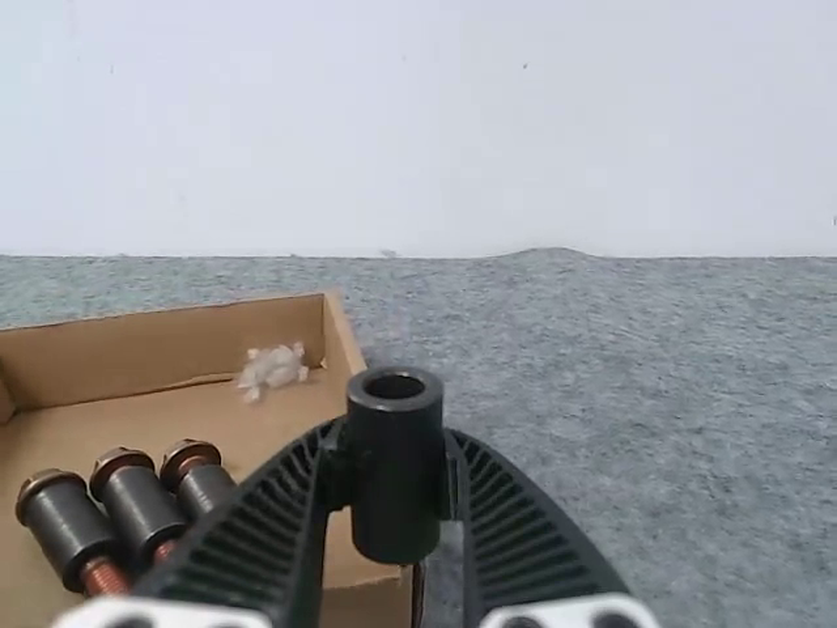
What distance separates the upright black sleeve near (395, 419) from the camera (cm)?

Approximately 10.9 cm.

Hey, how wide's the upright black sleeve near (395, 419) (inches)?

My estimate is 0.7 in.

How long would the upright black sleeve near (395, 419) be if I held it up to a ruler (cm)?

That's around 4.0 cm.

